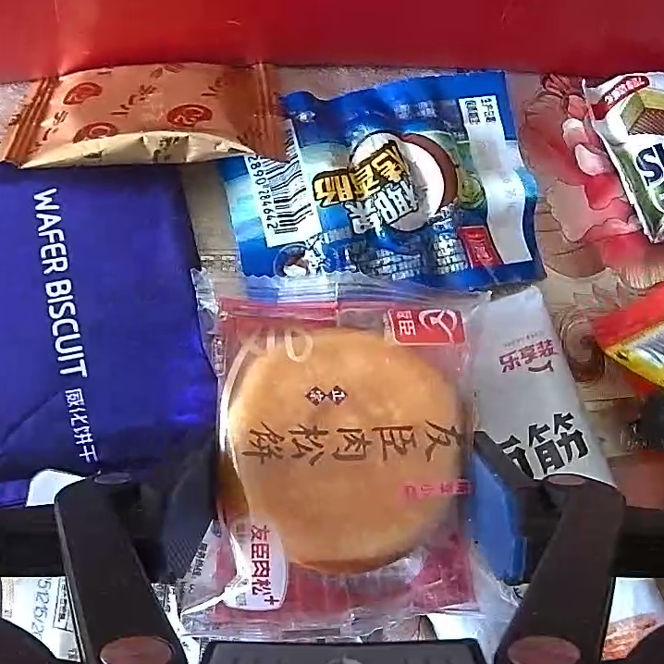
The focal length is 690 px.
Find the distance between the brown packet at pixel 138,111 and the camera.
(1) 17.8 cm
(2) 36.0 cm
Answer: 1
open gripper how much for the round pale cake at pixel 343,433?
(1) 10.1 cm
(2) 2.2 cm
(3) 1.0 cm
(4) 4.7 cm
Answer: 4
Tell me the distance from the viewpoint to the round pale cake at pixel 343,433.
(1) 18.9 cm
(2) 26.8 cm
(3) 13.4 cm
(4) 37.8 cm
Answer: 3
